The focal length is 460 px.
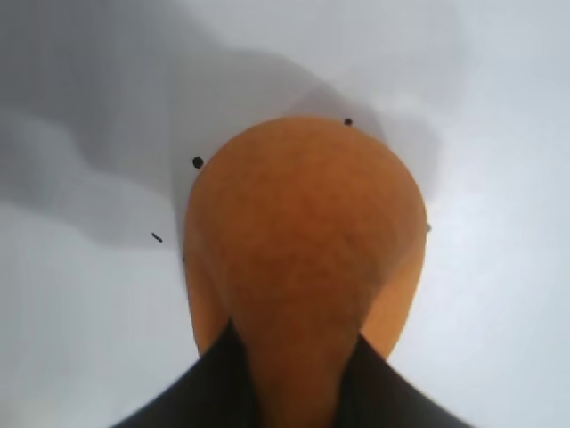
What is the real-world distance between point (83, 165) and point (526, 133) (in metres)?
0.141

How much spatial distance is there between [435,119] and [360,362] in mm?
88

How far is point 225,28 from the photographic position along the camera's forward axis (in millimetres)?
135

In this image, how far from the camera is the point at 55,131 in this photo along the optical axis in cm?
14.4

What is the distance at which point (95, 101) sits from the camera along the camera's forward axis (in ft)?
0.463

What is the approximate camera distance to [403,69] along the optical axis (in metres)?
0.139

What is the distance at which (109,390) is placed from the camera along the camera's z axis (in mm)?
175

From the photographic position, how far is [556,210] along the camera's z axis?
6.02 inches

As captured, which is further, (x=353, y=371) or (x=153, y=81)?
(x=153, y=81)

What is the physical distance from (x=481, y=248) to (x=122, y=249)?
0.402ft

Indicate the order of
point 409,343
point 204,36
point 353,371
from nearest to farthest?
point 353,371 < point 204,36 < point 409,343

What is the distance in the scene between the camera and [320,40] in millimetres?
136

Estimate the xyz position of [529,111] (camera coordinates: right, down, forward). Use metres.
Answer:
(0.075, -0.028, 0.143)

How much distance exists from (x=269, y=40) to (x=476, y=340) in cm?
12.8

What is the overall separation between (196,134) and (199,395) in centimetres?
9.1

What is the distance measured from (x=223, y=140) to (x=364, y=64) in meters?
0.049

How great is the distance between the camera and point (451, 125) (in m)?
0.144

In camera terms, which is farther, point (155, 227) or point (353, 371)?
point (155, 227)

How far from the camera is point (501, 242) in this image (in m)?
0.156

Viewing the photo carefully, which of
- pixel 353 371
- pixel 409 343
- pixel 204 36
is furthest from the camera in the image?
pixel 409 343

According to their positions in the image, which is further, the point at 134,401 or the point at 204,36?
the point at 134,401

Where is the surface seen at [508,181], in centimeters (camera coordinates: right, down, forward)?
(7.2, -0.7, 15.0)

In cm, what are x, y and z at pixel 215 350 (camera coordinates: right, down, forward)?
(-1.4, 2.8, 8.6)
